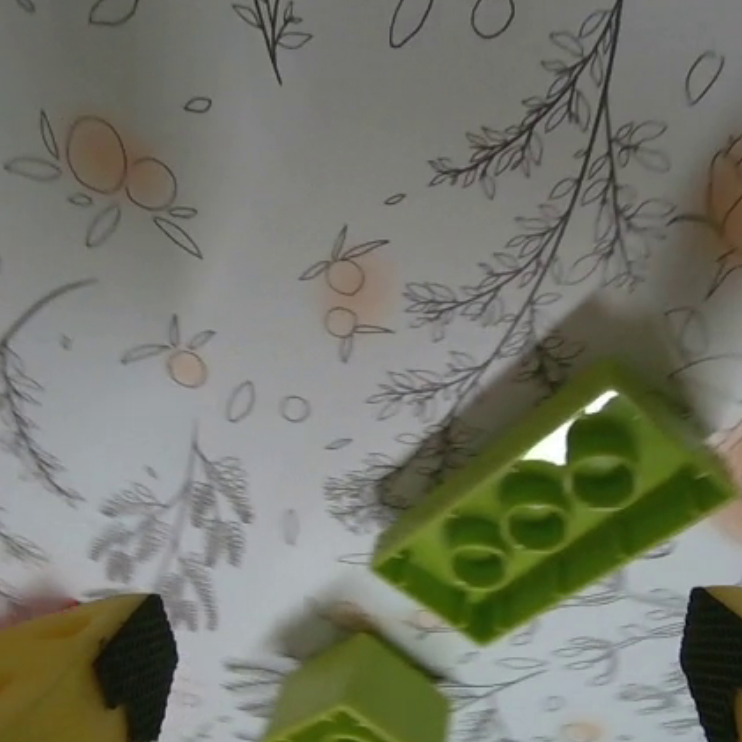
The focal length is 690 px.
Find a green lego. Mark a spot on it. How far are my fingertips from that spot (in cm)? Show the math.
Where the fingertips would meet: pixel (429, 621), depth ≈ 9.3 cm
Green lego: pixel (605, 473), depth ≈ 12.1 cm
Ahead = object depth - fingertip depth = 12.1 - 9.3 = 2.8 cm
Right of the fingertips ≈ 3.1 cm
Down from the fingertips ≈ -1.5 cm
Distance = √(ahead² + right² + down²) = √(2.8² + 3.1² + (-1.5)²) = 4.4 cm
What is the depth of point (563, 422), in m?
0.112
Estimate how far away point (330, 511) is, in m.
0.150
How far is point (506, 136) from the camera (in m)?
0.103
